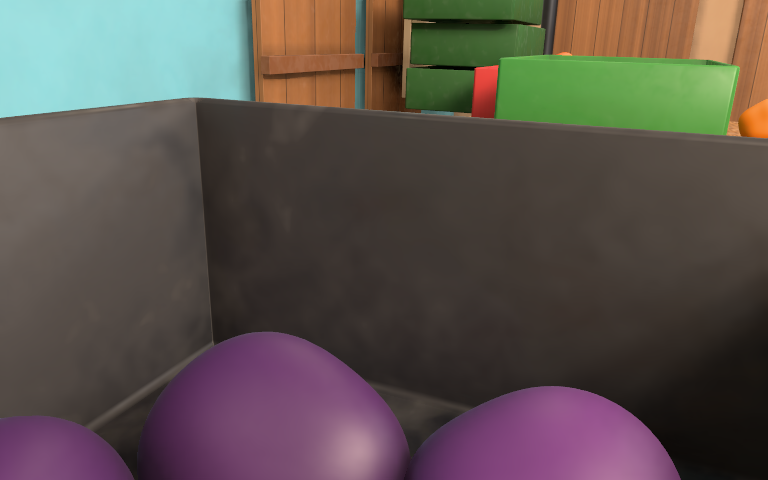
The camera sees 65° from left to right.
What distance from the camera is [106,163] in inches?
13.26

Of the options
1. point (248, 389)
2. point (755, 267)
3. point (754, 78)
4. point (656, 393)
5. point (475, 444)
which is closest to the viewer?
point (475, 444)

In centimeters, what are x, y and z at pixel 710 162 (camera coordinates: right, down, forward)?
(15.6, -3.7, 28.8)

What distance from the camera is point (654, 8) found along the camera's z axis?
3.087 m

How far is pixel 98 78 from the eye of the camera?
4.181 feet

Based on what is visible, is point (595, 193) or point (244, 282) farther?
point (244, 282)

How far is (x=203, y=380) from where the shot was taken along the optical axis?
246 mm

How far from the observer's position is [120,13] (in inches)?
51.27

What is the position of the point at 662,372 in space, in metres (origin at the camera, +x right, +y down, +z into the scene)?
(0.151, 0.072, 0.325)

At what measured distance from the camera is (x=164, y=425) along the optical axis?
0.240 meters

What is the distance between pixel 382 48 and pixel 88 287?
2236 mm

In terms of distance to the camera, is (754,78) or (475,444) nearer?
(475,444)

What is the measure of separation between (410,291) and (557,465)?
0.182 meters

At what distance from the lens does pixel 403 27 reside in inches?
101.94

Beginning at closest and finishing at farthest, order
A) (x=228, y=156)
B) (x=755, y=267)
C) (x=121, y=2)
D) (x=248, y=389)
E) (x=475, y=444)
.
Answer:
(x=475, y=444)
(x=248, y=389)
(x=755, y=267)
(x=228, y=156)
(x=121, y=2)

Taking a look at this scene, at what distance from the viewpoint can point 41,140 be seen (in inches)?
11.73

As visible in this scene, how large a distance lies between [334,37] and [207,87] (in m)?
0.611

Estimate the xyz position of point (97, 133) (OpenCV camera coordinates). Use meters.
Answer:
(-0.156, -0.058, 0.328)

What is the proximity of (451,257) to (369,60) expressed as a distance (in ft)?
6.960

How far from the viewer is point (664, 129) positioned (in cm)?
117.8

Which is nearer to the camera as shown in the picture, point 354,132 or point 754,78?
point 354,132

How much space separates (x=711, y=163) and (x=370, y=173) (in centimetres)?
18.0

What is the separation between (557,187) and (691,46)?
3318 millimetres
